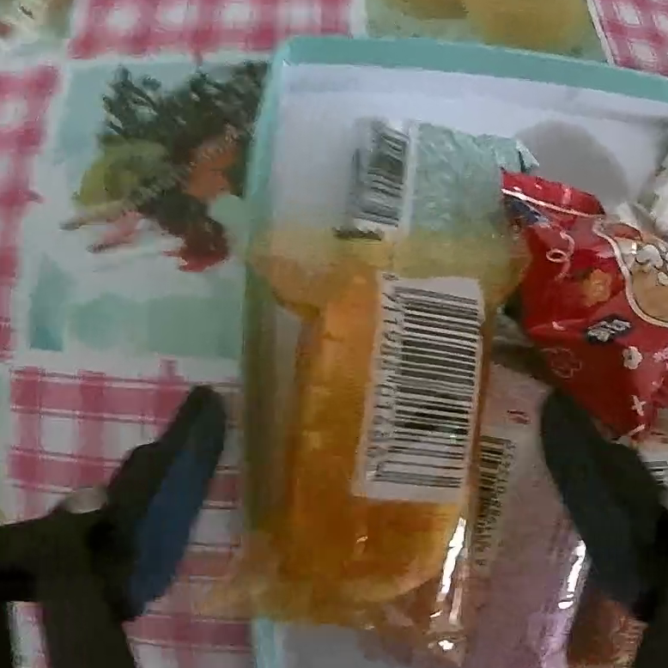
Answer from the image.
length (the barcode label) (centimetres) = 4.8
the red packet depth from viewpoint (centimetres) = 13.5
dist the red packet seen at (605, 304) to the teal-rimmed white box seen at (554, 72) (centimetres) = 9.4
